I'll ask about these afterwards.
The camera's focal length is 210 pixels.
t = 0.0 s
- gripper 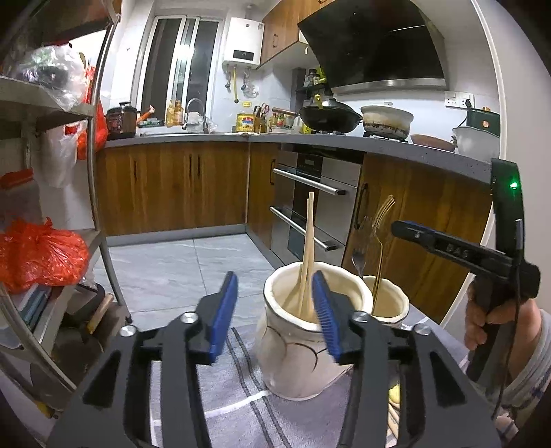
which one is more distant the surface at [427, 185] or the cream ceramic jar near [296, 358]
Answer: The surface at [427, 185]
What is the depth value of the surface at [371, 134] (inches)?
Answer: Roughly 32.0 inches
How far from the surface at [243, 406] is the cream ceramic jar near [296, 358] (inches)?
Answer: Roughly 4.1 inches
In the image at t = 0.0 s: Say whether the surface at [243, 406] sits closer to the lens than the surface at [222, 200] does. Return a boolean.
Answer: True
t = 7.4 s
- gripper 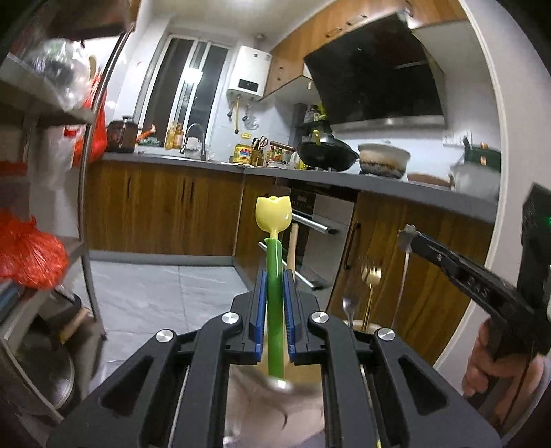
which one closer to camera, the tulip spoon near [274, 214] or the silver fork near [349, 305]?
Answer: The tulip spoon
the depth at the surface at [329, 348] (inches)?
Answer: Roughly 2.5 inches
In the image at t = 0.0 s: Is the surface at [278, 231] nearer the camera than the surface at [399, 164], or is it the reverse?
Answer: The surface at [399, 164]
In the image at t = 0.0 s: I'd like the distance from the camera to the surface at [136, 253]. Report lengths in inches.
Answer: Roughly 50.4 inches
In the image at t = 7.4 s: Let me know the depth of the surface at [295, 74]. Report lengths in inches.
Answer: Roughly 50.9 inches
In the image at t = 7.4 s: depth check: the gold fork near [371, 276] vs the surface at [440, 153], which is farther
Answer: The surface at [440, 153]
